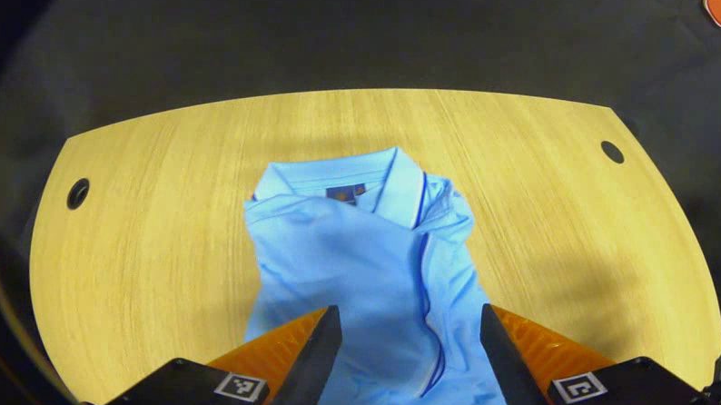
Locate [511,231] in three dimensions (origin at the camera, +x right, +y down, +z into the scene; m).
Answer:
(0.153, 0.034, 0.266)

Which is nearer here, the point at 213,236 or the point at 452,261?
the point at 452,261

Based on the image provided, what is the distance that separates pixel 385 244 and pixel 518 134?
0.836 feet

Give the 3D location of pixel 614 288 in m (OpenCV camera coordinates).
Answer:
(0.260, 0.108, 0.205)

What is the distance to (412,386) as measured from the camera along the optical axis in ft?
0.561

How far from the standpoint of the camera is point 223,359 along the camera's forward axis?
93 millimetres

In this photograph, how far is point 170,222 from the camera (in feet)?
0.887

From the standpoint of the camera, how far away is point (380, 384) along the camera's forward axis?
17.7 cm

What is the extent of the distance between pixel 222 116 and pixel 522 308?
43.8 cm

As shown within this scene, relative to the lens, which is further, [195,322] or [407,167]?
[407,167]

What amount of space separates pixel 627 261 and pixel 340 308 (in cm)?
31.7

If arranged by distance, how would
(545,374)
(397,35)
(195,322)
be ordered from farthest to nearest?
(397,35) → (195,322) → (545,374)

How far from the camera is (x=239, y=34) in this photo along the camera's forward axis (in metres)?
0.255

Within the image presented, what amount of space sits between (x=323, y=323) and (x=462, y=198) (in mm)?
186

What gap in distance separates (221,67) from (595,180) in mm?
517

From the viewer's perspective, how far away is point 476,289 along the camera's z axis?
0.753 ft

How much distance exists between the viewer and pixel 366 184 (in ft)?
0.962

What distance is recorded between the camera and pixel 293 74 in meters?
0.339

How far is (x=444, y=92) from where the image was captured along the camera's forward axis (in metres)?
0.382

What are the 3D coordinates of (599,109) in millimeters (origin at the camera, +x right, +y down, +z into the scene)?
(465, -214, 403)

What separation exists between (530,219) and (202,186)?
0.365 meters

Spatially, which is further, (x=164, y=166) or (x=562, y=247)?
(x=164, y=166)

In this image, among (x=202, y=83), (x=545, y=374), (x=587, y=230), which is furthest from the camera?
(x=202, y=83)
